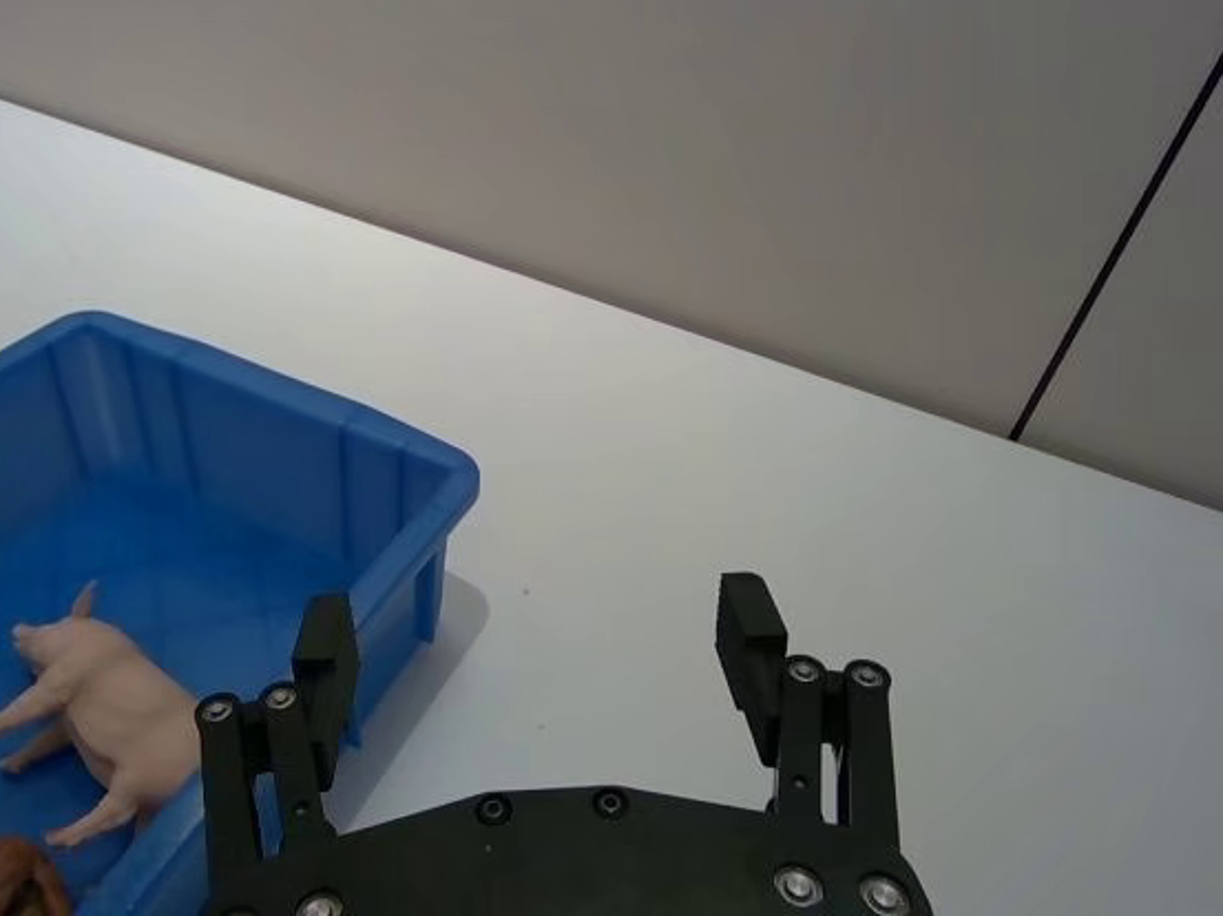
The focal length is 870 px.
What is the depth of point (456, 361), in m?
0.449
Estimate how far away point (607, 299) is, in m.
0.545
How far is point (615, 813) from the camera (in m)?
0.110
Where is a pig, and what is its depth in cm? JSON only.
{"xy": [98, 691], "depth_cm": 24.4}
